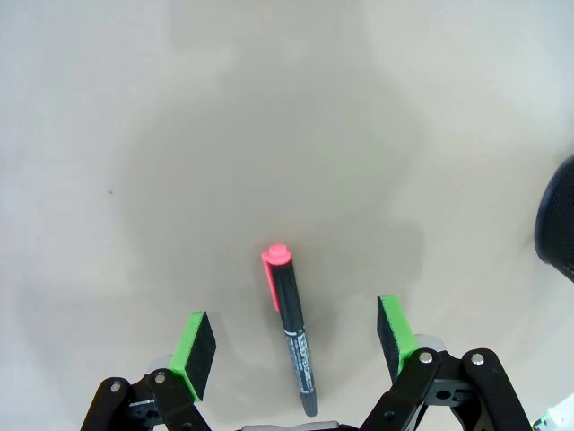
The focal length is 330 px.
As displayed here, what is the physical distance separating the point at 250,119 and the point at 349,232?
68 mm

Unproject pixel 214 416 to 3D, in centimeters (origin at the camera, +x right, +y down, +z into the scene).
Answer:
(-5.4, 13.9, 20.1)

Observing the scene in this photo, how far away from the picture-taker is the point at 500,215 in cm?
15.6

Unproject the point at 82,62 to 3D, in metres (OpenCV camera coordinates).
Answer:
(-0.089, -0.068, 0.107)

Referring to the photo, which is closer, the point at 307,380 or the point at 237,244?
the point at 237,244

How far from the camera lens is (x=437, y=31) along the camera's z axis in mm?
116

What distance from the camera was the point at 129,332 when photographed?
0.540ft

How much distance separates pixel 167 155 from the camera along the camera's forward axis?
129 mm

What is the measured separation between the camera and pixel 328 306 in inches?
6.60

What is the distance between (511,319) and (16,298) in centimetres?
34.0

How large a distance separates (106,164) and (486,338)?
0.261m

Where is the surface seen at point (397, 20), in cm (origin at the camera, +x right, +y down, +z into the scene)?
(4.6, -8.5, 11.3)

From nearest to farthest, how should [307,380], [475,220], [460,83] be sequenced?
[460,83] → [475,220] → [307,380]

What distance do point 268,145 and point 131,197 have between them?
6.6 cm

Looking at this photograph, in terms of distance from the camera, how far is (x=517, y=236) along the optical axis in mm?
164

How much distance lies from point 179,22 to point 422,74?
0.341 ft

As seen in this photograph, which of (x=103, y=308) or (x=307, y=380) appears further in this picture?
(x=307, y=380)

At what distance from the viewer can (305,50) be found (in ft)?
0.384

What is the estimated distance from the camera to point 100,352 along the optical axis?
0.170 metres

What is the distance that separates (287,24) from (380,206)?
90 mm

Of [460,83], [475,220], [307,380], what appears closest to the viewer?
[460,83]

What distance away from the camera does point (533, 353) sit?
220mm
